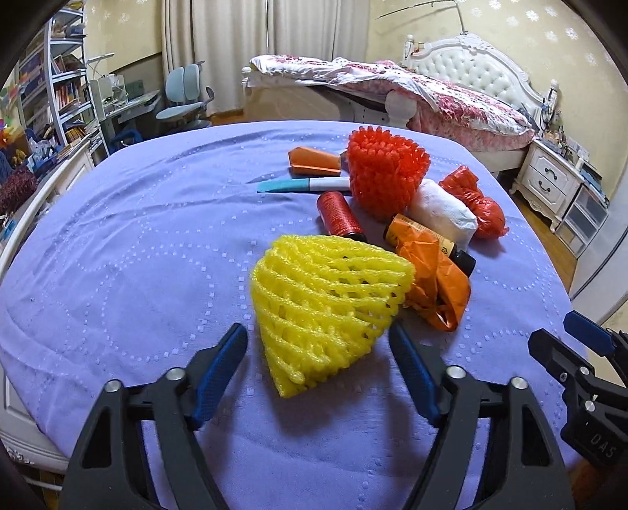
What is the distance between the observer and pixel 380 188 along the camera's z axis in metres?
0.165

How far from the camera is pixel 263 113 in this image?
1.502m

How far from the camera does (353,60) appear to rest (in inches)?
89.28

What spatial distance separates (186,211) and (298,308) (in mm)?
171

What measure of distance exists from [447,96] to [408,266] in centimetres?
94.7

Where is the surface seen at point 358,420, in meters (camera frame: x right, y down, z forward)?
(0.021, 0.076, 0.098)

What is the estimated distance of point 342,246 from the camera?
107mm

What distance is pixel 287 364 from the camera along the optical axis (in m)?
0.085

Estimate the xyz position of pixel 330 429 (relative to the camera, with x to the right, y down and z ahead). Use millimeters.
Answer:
(7, 79, 95)

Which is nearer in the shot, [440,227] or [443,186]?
[440,227]

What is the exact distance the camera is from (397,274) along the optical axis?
91 millimetres

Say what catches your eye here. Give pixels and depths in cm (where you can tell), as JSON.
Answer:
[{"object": "yellow foam net", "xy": [326, 298]}, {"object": "bench", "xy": [118, 243], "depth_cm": 16.9}]

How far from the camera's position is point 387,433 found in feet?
0.304

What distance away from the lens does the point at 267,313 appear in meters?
0.093

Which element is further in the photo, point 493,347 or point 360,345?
point 493,347

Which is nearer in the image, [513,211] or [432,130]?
[513,211]

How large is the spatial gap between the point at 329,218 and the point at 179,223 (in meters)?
0.132

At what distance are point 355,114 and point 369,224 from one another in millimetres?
787
